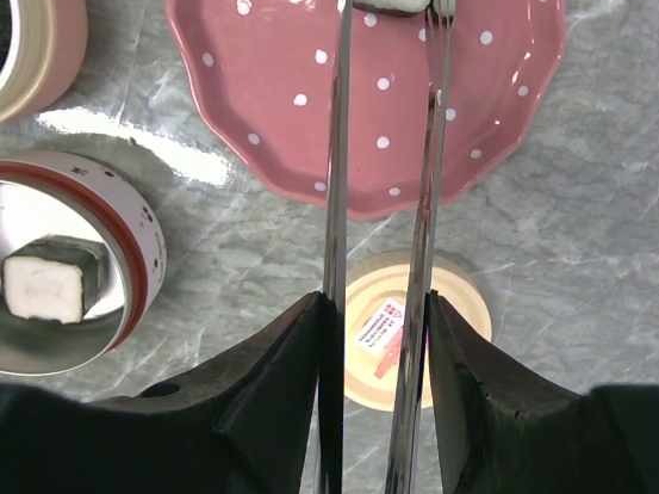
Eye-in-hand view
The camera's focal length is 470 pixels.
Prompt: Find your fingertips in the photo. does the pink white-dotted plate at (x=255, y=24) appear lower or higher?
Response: In the photo, the pink white-dotted plate at (x=255, y=24) appears higher than the fingertips.

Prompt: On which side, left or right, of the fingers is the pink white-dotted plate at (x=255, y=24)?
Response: Left, I think.

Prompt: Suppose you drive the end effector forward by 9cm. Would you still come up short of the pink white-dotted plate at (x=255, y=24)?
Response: Yes

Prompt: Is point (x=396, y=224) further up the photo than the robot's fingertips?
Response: Yes.

